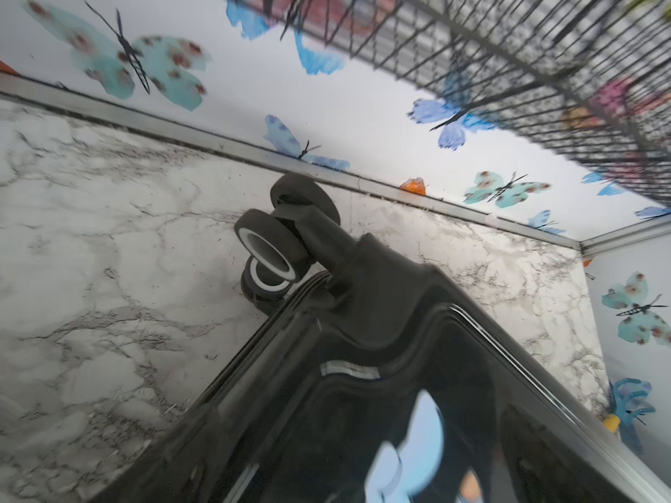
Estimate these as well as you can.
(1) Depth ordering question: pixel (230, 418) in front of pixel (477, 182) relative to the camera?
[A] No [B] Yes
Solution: B
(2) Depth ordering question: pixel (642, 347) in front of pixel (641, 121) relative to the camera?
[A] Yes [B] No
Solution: B
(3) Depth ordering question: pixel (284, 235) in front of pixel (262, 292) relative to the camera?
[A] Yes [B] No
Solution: A
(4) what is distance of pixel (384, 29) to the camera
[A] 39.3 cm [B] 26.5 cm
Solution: B
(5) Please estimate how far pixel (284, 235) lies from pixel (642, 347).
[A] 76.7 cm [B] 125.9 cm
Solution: A
